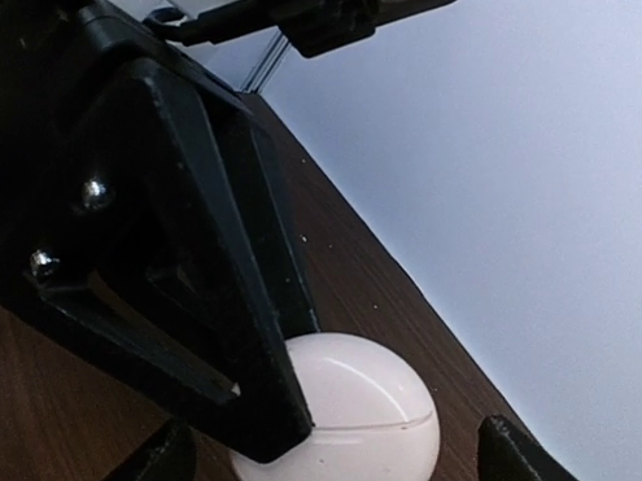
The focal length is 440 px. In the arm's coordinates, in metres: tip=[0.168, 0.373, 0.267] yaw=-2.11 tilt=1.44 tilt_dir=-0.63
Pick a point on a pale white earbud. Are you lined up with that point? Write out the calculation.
Pale white earbud: pixel (367, 459)
Where the gripper would land if it went straight down: (336, 445)
Gap right in the image ≈ -0.001 m
Gap up in the image ≈ -0.009 m
Image right, in the arm's axes = (cos(yaw), sin(yaw)) = (cos(-2.11), sin(-2.11)) = (-0.513, -0.858)
Image up, in the arm's axes = (-sin(yaw), cos(yaw)) = (0.858, -0.513)
Move = gap right * image right + gap up * image up = -0.001 * (-0.513, -0.858) + (-0.009) * (0.858, -0.513) = (-0.007, 0.005) m
New position = tip + move = (0.168, 0.373) + (-0.007, 0.005) = (0.161, 0.378) m
Distance to move = sqrt((-0.007)^2 + 0.005^2) = 0.009 m
Lined up (within 0.02 m)? 0.009 < 0.02, so yes
